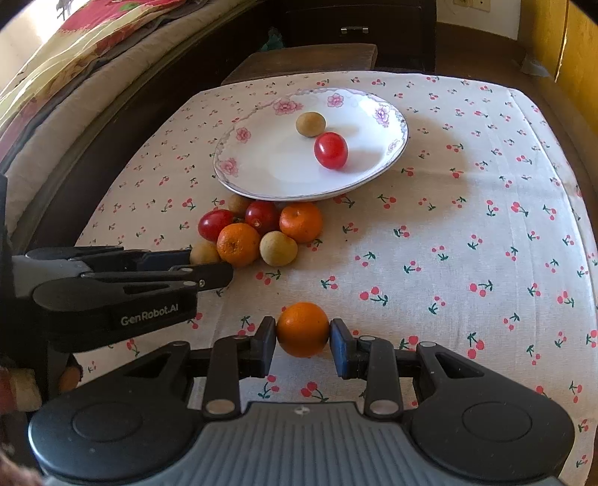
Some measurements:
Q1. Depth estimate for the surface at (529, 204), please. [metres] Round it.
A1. 0.18

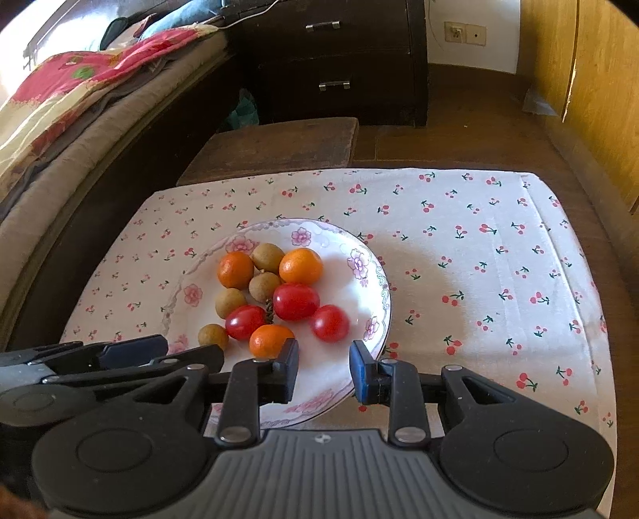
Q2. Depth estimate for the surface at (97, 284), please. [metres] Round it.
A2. 0.31

